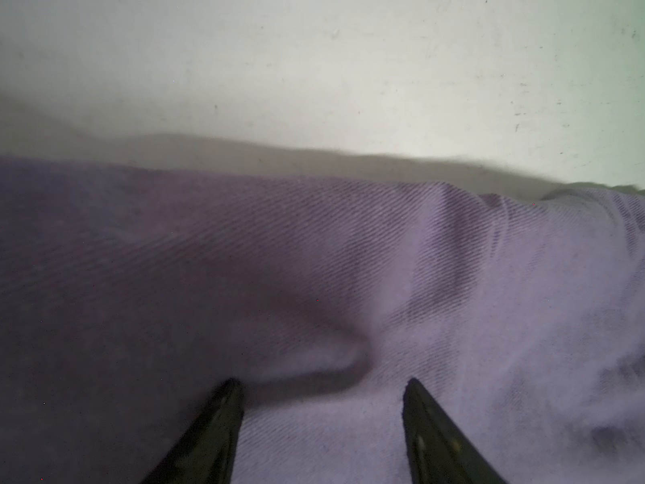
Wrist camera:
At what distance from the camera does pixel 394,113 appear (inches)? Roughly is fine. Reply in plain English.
Roughly 5 inches from the viewpoint.
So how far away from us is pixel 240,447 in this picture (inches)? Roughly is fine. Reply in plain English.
I'd say 4 inches.
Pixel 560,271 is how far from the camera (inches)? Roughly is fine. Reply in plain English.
Pixel 560,271 sits about 5 inches away.
